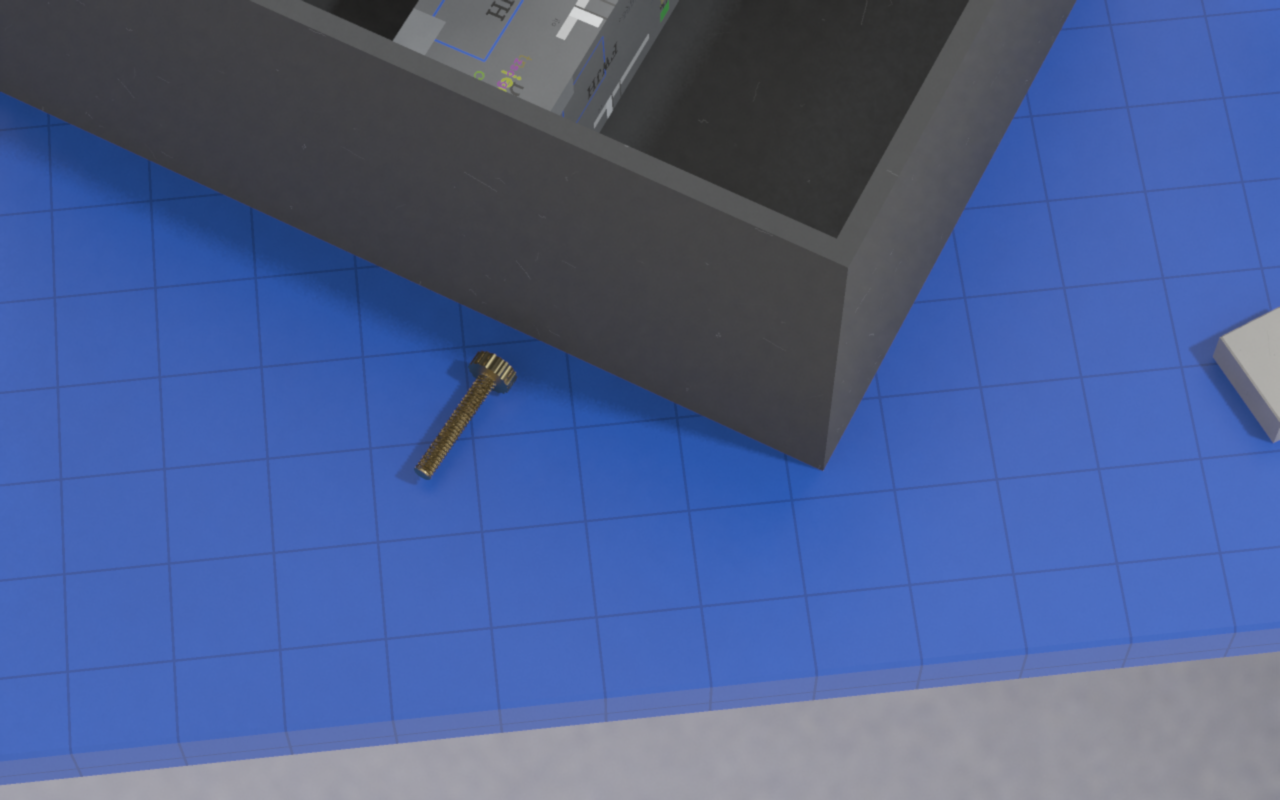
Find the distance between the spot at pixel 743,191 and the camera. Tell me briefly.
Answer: The spot at pixel 743,191 appears at a camera distance of 1.32 m.
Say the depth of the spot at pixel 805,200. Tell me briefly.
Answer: The camera sees the spot at pixel 805,200 at a depth of 1.31 m.
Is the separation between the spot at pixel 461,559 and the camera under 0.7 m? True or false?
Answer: False
